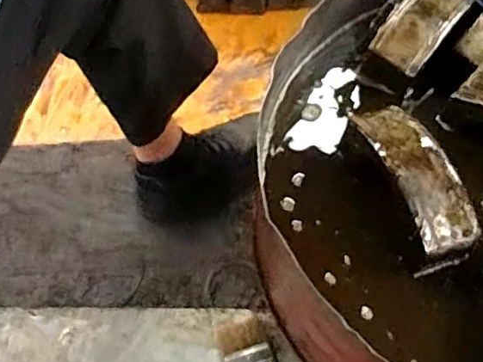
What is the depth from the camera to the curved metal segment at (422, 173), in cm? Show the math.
Edge pixels: (382, 108), (462, 250)
Physical size parallel to the image plane ~ 15.3 cm
Size in the image = sqrt((462 - 382)**2 + (250 - 108)**2) = 163 px
Focal length ~ 560 px
Distance = focal length * physical size / size in the image = 560 * 15.3 / 163 = 52.6 cm
